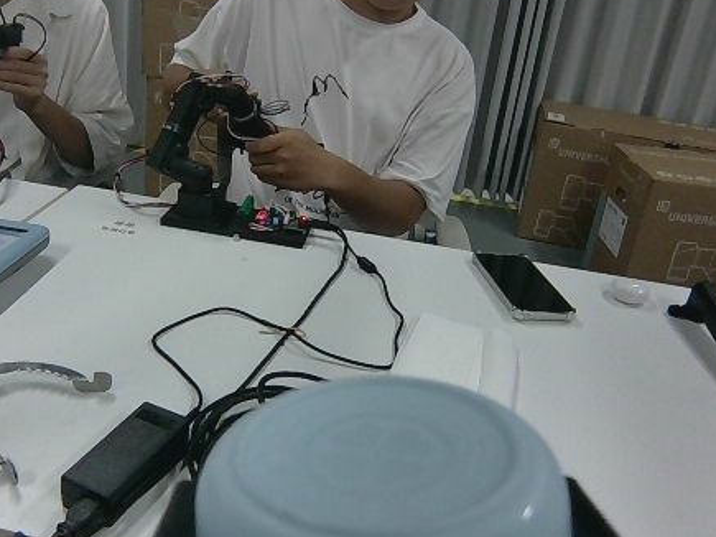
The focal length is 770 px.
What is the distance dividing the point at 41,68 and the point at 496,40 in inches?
89.28

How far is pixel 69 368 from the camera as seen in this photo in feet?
2.354

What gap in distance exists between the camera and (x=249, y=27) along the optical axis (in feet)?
4.414

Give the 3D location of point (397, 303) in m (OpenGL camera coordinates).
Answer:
(0.046, -0.042, -0.912)

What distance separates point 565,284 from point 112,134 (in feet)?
3.013

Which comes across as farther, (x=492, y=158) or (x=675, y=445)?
(x=492, y=158)

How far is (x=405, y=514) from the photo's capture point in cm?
11.3

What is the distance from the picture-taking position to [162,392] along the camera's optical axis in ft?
2.311

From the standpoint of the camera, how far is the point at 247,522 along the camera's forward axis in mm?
114

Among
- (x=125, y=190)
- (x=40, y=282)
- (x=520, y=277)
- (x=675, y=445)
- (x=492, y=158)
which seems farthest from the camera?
(x=492, y=158)

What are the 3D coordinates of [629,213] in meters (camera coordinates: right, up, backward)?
(0.883, 0.181, -2.542)

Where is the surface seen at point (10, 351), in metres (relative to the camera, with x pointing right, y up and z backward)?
(-0.335, -0.080, -0.725)

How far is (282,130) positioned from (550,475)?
1.083 metres

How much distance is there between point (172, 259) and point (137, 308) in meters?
0.127

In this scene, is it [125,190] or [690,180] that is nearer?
[125,190]

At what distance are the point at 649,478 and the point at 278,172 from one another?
70.5cm

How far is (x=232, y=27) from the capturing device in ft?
4.449

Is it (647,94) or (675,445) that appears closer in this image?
(675,445)

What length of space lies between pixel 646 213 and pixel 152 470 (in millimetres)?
2145

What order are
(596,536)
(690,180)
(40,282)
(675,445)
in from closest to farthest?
1. (596,536)
2. (675,445)
3. (40,282)
4. (690,180)

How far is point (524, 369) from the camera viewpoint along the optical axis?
32.33 inches

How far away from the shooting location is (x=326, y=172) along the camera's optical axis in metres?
1.214

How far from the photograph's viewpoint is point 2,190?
105.6 cm
